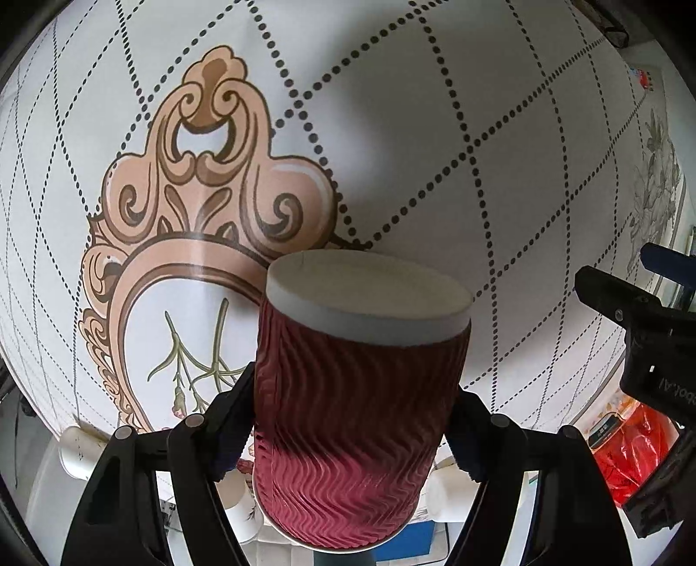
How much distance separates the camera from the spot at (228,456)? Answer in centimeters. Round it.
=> 7 centimeters
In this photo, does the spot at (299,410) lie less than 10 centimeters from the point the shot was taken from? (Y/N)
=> Y
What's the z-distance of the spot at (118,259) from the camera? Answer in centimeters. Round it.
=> 10 centimeters
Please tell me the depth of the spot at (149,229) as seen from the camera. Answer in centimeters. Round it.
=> 10 centimeters
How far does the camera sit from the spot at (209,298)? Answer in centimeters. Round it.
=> 11 centimeters
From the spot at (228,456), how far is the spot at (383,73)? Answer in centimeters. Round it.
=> 14 centimeters
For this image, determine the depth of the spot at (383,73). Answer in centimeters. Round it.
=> 7 centimeters
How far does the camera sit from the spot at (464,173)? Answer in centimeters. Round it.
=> 9 centimeters
